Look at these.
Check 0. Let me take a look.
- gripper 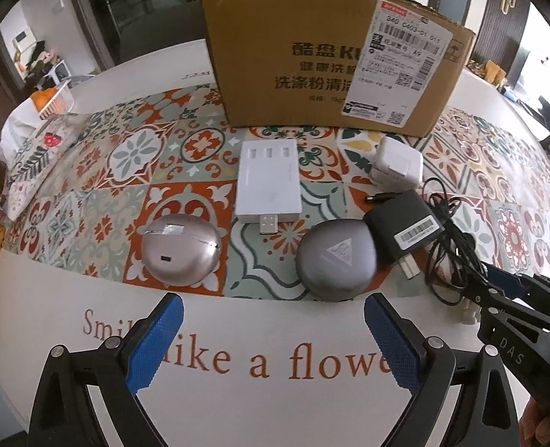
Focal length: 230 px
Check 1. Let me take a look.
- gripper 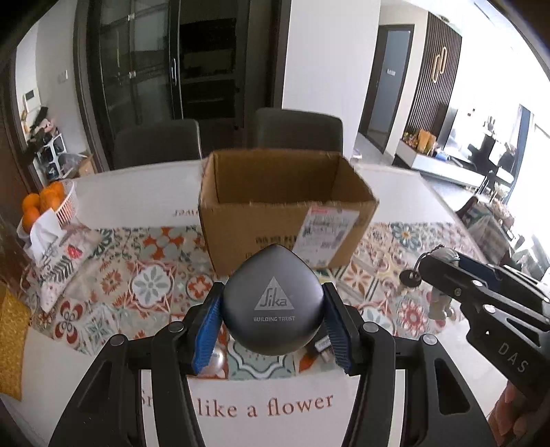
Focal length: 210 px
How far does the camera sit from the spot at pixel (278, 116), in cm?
approximately 72.6 cm
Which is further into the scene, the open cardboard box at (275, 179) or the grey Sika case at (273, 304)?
the open cardboard box
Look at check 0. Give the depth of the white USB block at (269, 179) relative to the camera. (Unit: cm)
approximately 17.6 cm
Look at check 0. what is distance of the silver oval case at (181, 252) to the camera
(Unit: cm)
approximately 14.0 cm
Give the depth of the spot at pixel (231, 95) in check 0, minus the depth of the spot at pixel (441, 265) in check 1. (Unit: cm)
8.5 cm
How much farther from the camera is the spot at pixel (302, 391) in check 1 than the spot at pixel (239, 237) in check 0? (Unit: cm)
5.1 cm
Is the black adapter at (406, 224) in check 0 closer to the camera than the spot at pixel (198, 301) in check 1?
yes
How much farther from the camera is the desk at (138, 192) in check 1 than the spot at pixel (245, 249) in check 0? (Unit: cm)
32.2 cm
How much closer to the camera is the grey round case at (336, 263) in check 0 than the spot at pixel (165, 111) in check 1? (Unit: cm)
111.3 cm
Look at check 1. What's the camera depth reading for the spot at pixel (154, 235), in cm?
approximately 39.4 cm
